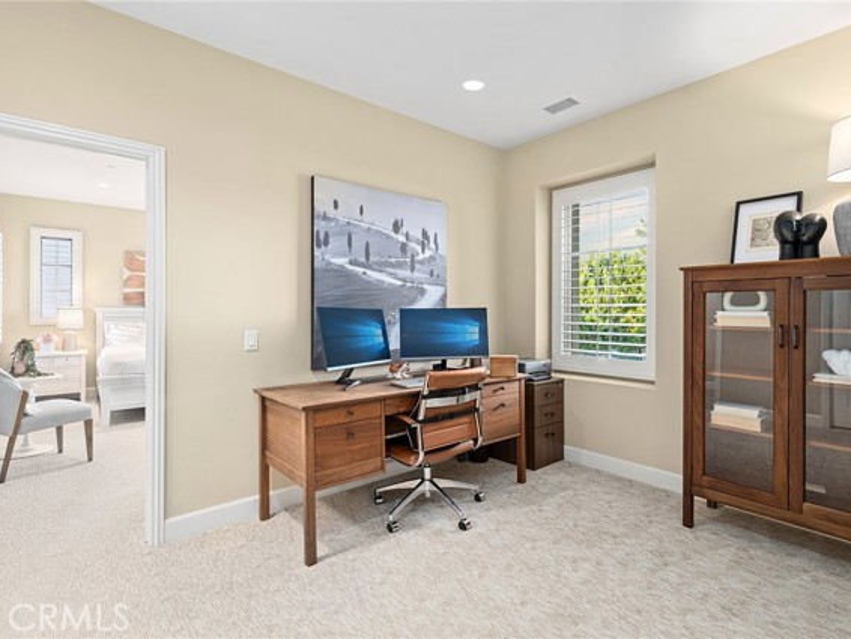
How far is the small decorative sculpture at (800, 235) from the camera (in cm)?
219.9
